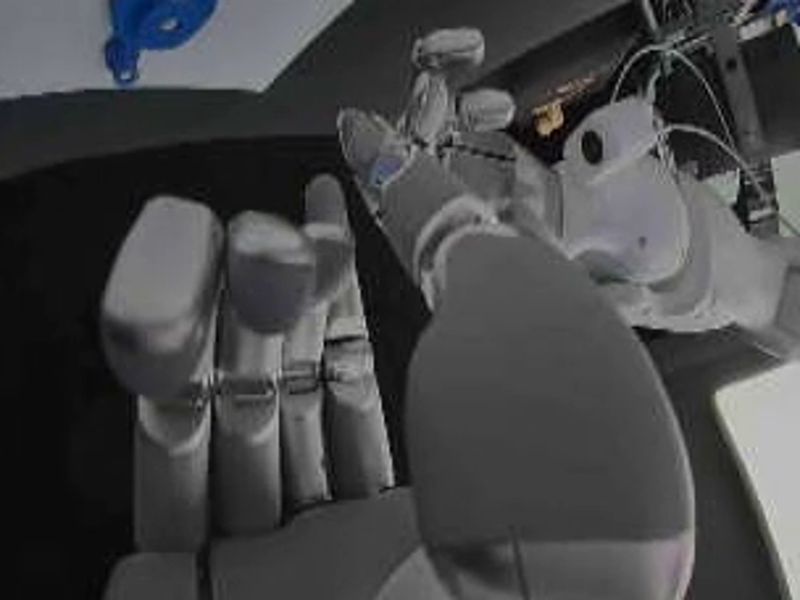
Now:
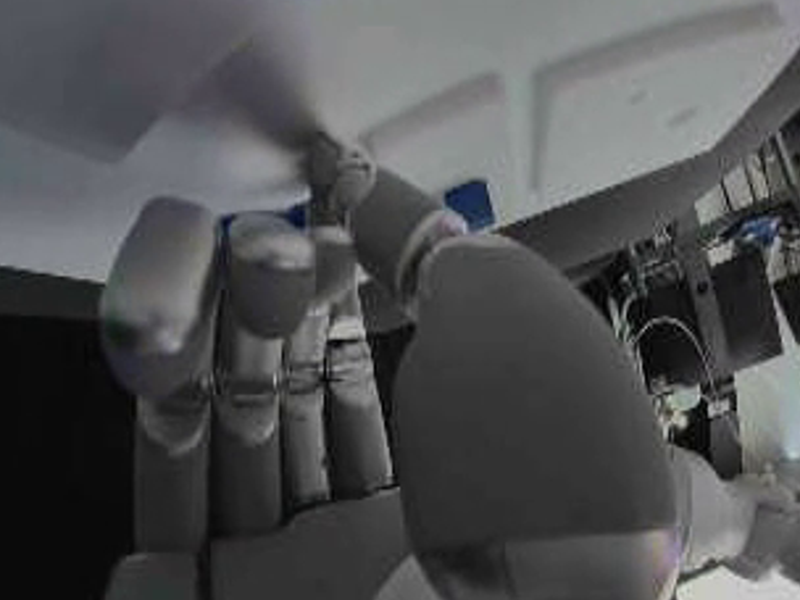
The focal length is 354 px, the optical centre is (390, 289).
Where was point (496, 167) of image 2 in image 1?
out of view
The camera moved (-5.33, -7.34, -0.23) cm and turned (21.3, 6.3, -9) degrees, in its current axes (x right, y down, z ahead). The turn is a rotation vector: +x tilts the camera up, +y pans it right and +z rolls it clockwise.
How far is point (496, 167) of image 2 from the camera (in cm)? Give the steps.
In image 1: out of view, so can't triangulate
Depth by eye ≈ 16.1 cm
